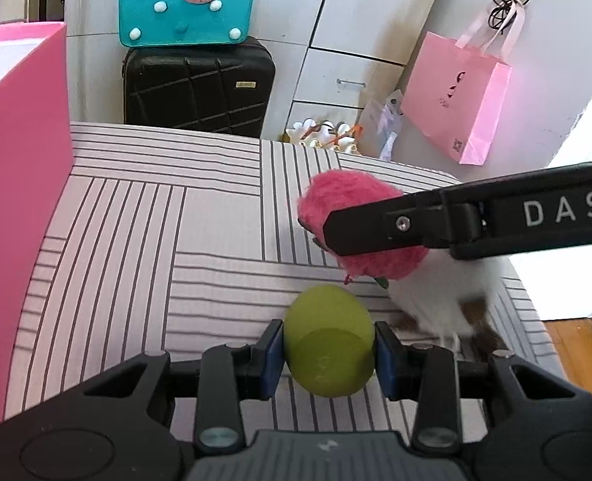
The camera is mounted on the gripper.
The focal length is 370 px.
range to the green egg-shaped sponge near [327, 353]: 5.0 inches
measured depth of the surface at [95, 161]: 9.8 inches
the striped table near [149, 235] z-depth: 8.7 inches
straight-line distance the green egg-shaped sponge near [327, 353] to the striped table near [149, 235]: 5.7 inches
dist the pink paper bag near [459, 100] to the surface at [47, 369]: 34.9 inches
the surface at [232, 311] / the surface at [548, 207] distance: 6.5 inches
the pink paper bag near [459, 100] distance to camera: 30.1 inches
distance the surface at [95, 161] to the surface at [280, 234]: 6.1 inches
